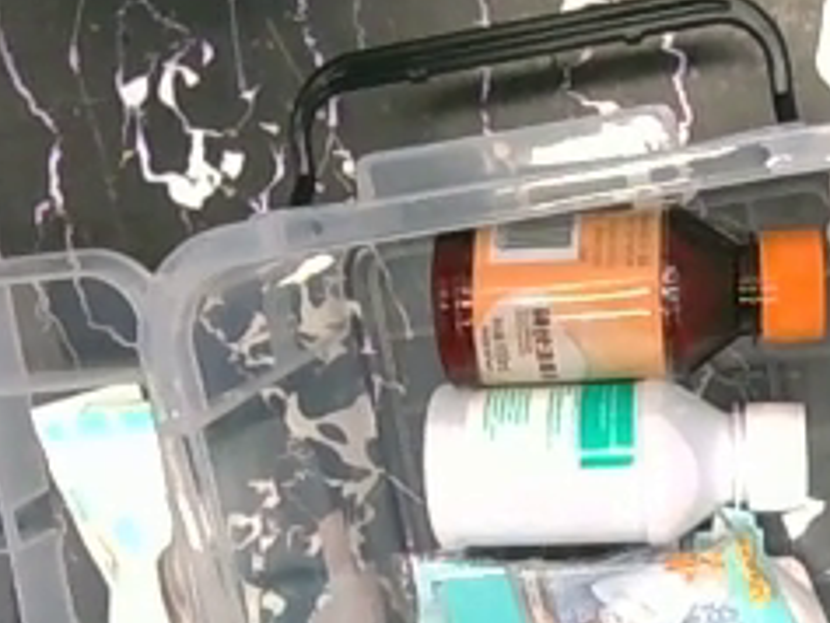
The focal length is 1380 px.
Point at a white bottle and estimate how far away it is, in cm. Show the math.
Pixel: (611, 460)
Opposite edges: (424, 466), (806, 459)
Span in the image = √((806 - 424)² + (466 - 459)²) = 382 px
Physical span ≈ 10.0 cm
Depth = focal length × physical span / span in the image = 1380 × 10.0 / 382 = 36.1 cm
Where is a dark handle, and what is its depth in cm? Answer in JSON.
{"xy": [688, 8], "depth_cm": 35.9}
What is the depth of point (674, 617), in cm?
36.0
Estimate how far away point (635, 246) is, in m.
0.342
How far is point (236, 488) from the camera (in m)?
0.306
